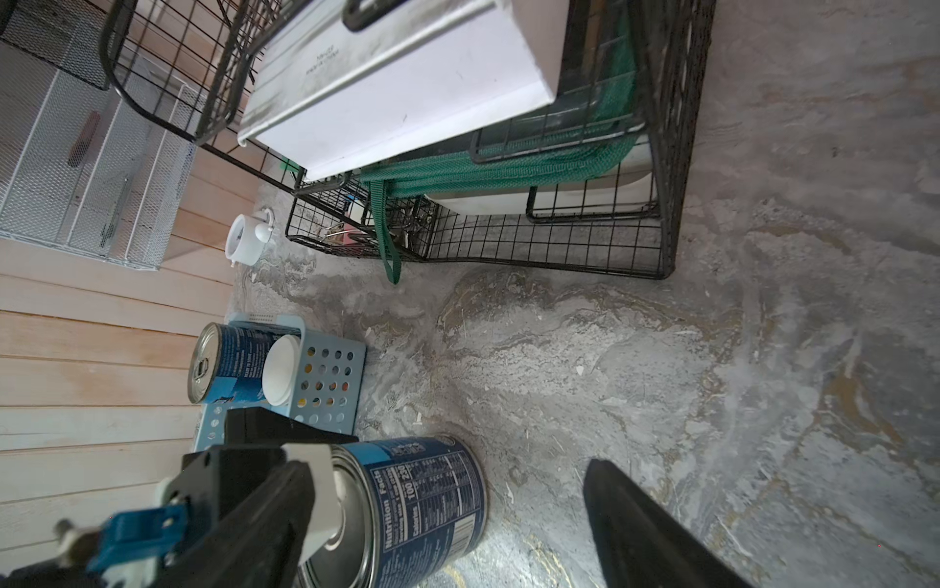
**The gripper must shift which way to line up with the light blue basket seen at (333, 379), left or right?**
Left.

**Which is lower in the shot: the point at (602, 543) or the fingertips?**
The point at (602, 543).

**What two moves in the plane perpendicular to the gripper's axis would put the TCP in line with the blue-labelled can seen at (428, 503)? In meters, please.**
Left: 0.015 meters; down: 0.115 meters.

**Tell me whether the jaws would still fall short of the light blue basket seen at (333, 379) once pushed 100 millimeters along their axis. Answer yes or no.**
Yes.

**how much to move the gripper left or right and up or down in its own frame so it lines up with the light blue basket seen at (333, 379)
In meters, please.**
Left: 0.125 meters; down: 0.143 meters.

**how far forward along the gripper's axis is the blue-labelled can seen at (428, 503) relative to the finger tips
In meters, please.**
Around 0.065 meters.

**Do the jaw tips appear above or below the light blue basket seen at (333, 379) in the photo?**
Below.

